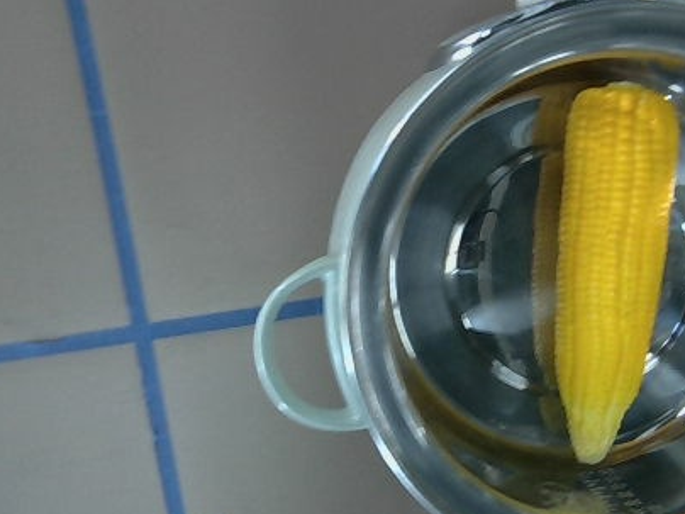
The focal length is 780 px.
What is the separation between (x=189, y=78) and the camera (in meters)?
0.426

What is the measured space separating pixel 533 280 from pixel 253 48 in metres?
0.193

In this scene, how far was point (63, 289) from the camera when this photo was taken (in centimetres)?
44.1

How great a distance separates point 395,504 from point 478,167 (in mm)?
206

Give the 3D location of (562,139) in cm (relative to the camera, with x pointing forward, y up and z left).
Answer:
(38.2, 5.8, -10.9)

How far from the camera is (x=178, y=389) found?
449 millimetres

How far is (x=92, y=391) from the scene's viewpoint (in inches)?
17.66

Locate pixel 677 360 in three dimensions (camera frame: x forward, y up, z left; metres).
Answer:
(0.398, -0.054, -0.175)

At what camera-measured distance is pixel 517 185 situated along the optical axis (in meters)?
0.390

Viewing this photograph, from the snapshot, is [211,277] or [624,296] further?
[211,277]

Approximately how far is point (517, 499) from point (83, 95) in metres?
0.300

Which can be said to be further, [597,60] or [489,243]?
[489,243]

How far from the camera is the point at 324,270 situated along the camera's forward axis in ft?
1.041

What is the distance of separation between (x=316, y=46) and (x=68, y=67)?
0.428 ft

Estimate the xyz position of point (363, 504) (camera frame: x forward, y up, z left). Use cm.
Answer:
(45.7, -14.4, -1.3)

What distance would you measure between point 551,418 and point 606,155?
5.64 inches

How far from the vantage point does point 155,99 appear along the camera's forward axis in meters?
0.428

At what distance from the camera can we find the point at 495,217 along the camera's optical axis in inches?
15.47

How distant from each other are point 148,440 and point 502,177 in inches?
9.68

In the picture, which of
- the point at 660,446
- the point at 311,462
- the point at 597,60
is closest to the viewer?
the point at 597,60

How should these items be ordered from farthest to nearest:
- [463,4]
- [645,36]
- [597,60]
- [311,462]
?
[311,462] → [463,4] → [597,60] → [645,36]

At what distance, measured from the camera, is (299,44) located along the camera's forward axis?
1.389 feet

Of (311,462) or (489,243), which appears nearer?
(489,243)
